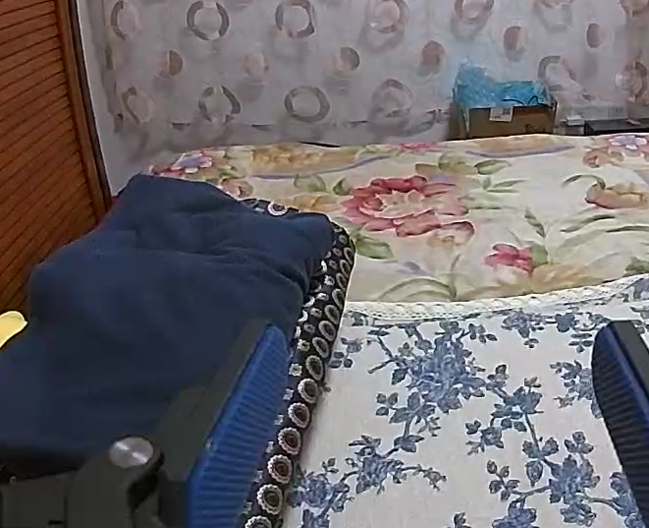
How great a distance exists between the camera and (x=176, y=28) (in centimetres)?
198.9

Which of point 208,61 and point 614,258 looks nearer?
point 614,258

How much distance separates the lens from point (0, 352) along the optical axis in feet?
0.995

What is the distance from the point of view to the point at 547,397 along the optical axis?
1.187ft

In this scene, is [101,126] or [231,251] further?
[101,126]

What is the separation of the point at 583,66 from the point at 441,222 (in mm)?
1229

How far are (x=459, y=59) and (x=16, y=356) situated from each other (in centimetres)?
196.8

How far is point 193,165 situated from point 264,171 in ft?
0.576

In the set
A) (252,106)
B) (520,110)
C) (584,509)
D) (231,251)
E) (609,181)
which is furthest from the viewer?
(252,106)

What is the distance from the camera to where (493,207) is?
1.189 m

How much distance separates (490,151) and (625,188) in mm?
363

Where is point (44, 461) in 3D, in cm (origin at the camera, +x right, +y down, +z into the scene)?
(-13.5, 9.5, 25.4)

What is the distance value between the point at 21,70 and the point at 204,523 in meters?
1.116

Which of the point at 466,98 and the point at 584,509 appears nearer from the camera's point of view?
the point at 584,509

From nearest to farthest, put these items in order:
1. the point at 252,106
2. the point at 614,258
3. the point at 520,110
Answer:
the point at 614,258 → the point at 520,110 → the point at 252,106

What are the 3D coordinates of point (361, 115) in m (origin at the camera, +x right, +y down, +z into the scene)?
(0.128, -0.527, 2.112)

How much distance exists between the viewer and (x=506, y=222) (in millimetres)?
1122

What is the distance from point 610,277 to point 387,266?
1.228ft

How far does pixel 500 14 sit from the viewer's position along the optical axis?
191.1 cm

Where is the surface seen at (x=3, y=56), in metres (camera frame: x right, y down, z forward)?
(-0.581, -0.330, 0.911)

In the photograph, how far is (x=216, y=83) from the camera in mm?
2080

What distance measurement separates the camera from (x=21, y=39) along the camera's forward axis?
965 mm

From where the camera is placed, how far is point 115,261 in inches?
13.78
